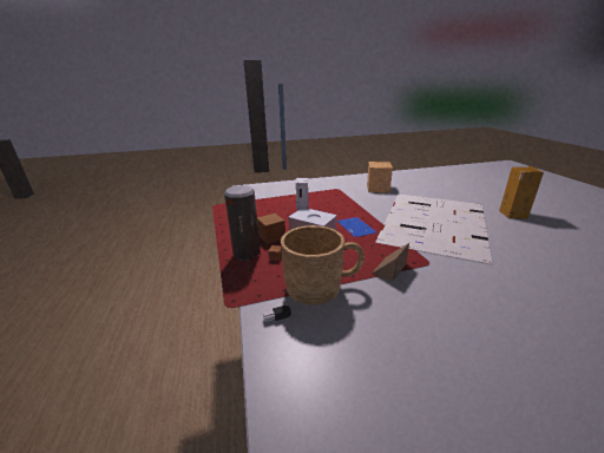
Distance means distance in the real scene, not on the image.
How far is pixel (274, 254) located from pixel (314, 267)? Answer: Around 15.8cm.
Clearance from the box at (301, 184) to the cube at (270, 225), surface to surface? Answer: Around 6.5cm.
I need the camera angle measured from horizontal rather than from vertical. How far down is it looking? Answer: Around 27°.
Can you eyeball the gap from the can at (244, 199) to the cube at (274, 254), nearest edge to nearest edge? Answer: Around 2.3cm.
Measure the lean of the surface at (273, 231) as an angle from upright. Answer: Around 0°.
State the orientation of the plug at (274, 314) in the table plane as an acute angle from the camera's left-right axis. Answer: Around 21°.
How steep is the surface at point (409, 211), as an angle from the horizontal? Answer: Around 0°.
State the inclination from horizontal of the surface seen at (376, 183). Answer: Around 90°.
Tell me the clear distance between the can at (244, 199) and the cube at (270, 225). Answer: Around 2.5cm.
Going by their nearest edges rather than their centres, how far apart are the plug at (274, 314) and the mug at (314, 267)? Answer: Around 2.2cm.
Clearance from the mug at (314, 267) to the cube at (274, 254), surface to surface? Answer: Around 5.3cm.
